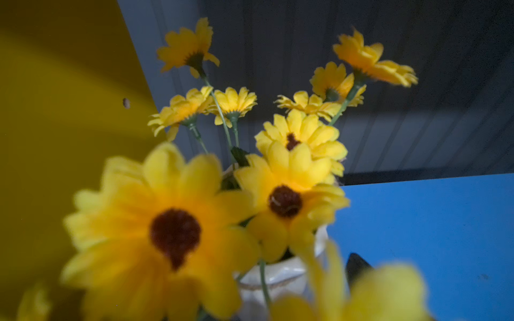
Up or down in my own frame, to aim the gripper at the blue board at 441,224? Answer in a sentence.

Move the gripper down.

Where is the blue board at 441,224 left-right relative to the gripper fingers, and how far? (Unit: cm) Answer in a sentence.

My estimate is 20.1 cm to the right.

